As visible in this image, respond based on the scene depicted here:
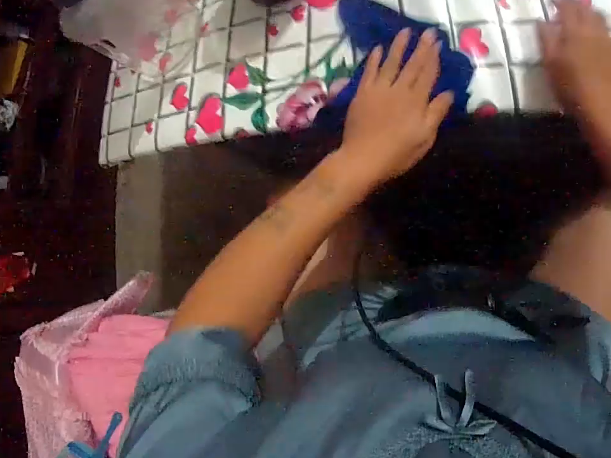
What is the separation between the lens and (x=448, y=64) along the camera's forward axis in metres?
0.38

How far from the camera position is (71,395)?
0.62 m

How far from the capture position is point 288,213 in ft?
1.16

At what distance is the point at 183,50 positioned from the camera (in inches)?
20.83

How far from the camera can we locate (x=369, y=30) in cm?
42.5

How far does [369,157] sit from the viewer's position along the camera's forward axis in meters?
0.37

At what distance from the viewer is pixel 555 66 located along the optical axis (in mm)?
307

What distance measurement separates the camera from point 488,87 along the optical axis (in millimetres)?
372

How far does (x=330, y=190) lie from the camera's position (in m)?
0.36
